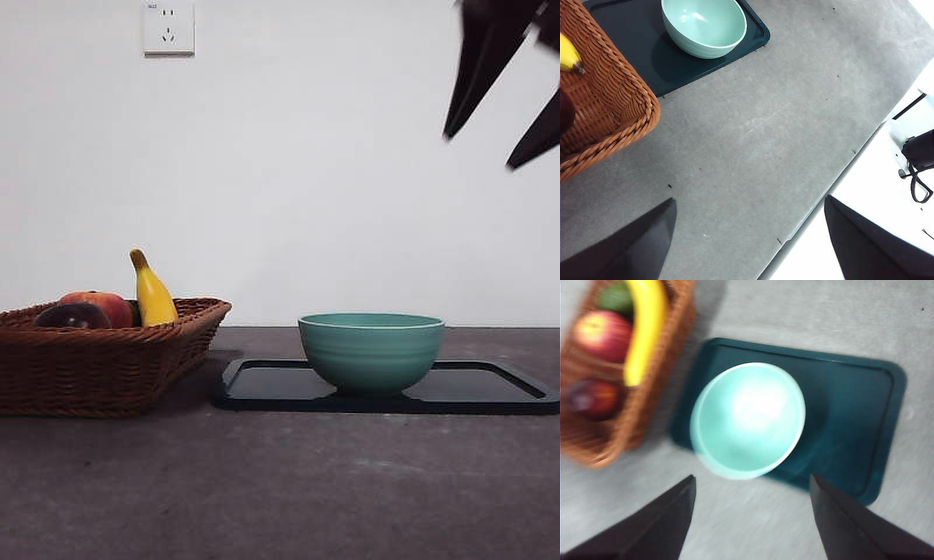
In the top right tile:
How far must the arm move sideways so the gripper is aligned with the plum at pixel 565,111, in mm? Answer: 177 mm left
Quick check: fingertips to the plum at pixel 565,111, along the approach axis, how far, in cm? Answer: 14.1 cm
